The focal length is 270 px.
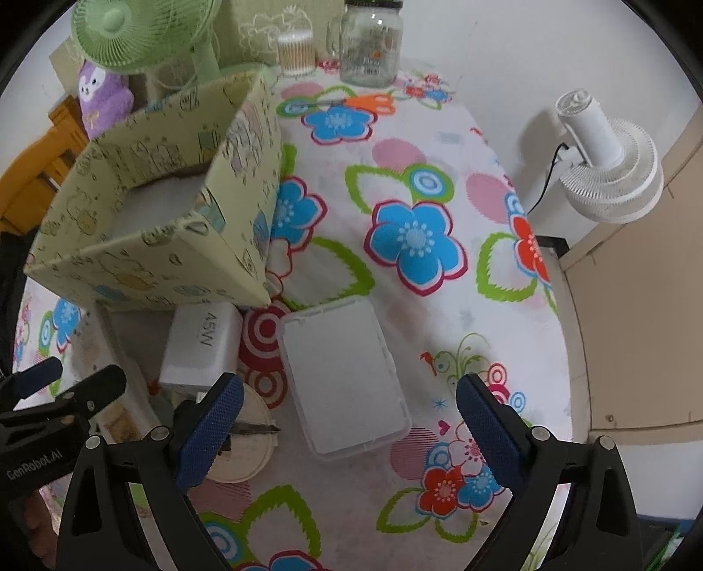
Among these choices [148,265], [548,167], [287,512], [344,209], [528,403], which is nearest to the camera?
[148,265]

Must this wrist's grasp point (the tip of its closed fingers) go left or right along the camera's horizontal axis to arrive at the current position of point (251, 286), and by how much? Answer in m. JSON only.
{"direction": "left", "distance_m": 0.056}

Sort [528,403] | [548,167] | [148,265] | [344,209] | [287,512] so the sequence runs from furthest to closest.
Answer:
[548,167]
[344,209]
[528,403]
[287,512]
[148,265]

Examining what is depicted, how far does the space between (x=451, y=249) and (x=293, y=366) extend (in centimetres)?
14.9

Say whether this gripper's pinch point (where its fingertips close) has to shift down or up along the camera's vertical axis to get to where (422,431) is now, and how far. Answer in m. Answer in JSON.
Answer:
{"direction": "down", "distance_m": 0.049}

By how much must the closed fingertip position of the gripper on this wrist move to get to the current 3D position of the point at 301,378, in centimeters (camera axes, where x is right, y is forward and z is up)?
(-2.7, 1.1, -0.5)

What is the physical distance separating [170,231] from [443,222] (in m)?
0.198

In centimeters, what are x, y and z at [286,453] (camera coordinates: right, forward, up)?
(-4.1, 15.3, -9.9)

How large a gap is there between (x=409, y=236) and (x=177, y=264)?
0.165m

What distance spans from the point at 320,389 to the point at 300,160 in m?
0.210

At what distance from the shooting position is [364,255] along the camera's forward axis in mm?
199

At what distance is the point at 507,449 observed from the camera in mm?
64

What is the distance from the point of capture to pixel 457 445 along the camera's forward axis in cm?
15.4

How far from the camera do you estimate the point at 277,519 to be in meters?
0.135

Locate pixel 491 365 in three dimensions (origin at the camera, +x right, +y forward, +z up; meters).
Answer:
(0.103, 0.172, -0.047)

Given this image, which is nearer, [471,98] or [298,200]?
[298,200]

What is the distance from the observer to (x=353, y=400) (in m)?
0.137

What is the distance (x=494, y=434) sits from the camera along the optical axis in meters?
0.075

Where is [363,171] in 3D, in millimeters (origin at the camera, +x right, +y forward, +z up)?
(12, 229, 119)

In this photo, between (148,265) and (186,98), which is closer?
(148,265)

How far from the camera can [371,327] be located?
0.151 meters

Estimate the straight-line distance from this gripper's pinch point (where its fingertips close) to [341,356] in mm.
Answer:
18

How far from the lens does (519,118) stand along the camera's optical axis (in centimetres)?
44.3

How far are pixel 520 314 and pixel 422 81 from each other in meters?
0.374

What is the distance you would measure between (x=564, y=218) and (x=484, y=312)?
3.617 feet

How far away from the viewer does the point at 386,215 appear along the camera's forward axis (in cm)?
21.2

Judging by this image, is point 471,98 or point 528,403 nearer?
point 528,403
